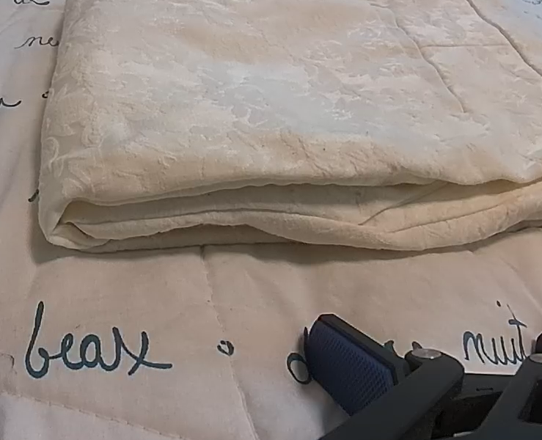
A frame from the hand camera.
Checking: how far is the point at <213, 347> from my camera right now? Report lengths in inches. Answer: about 5.6 in
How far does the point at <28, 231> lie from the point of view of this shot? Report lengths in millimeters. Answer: about 160 mm
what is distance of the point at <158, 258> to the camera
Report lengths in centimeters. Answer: about 16.2 cm
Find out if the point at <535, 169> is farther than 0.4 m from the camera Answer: nope
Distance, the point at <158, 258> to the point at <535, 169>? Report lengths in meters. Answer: about 0.150 m
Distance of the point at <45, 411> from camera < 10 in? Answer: yep
